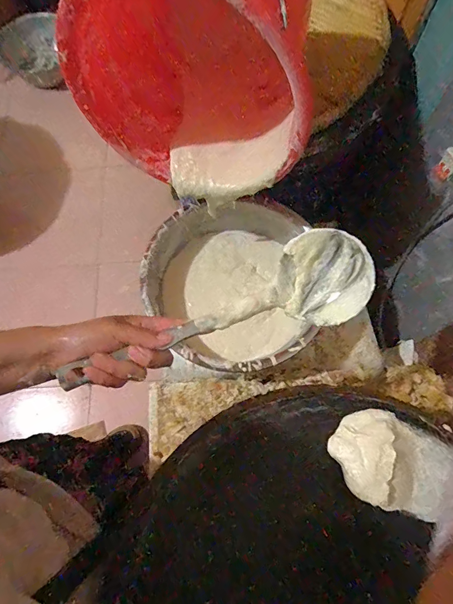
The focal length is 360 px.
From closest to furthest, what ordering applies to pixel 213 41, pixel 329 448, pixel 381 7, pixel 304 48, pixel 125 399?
pixel 329 448, pixel 213 41, pixel 304 48, pixel 381 7, pixel 125 399

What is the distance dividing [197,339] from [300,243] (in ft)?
1.255

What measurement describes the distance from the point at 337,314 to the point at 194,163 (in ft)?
1.436

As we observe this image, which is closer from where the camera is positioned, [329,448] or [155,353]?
[155,353]

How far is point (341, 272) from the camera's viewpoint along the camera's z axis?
43.6 cm

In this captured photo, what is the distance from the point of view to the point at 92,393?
1.358 meters

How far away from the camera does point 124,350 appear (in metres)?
0.384

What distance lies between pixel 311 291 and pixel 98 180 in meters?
0.445

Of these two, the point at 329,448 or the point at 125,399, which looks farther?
the point at 125,399

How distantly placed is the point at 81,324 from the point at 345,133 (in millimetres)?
705

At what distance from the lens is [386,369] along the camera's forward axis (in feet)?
2.634

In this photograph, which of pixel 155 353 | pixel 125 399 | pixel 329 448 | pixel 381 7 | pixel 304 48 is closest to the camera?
pixel 155 353

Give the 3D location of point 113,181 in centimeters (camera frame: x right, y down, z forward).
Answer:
(-21.0, -22.4, 67.8)

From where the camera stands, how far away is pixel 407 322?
3.075ft

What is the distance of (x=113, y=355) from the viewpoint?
14.96 inches

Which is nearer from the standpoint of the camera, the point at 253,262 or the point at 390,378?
the point at 390,378

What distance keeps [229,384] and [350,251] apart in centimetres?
46.6

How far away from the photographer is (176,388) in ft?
2.586

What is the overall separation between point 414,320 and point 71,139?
33.75 inches

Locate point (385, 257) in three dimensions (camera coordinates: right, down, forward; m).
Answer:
(0.410, -0.114, 0.937)

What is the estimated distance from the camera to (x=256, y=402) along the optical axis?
0.511 m

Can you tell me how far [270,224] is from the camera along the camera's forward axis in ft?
2.976

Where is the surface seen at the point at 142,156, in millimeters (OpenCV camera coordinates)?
(-156, -270, 676)
